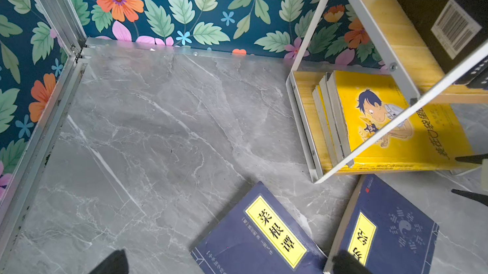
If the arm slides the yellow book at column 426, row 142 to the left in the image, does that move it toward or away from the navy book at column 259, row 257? toward
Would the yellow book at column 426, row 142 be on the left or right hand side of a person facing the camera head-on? left
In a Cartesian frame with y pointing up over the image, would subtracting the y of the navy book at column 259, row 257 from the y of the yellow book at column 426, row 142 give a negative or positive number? positive
